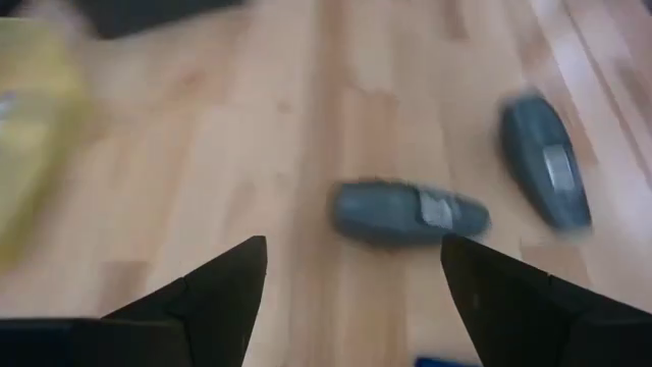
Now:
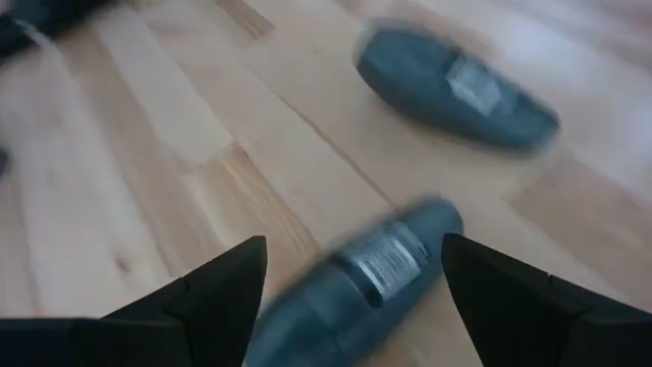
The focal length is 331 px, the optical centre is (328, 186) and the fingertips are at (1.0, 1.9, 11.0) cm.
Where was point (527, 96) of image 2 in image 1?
[585, 198]
